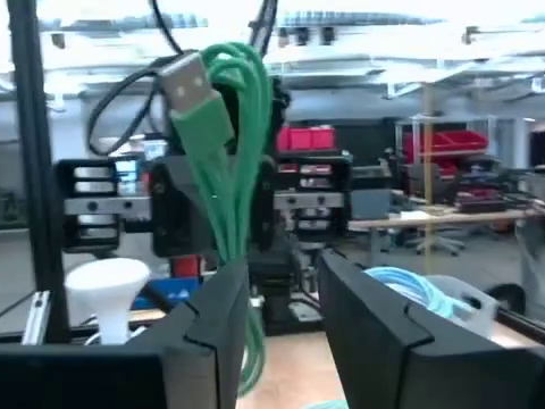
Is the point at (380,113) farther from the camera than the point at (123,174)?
yes
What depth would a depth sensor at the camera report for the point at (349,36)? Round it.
430 centimeters
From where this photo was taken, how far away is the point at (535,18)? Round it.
427 centimeters
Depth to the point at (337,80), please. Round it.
458 centimeters
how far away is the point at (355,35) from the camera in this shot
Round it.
431 centimeters
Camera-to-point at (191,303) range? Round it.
7 centimeters
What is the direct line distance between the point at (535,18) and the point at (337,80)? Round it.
219 centimeters
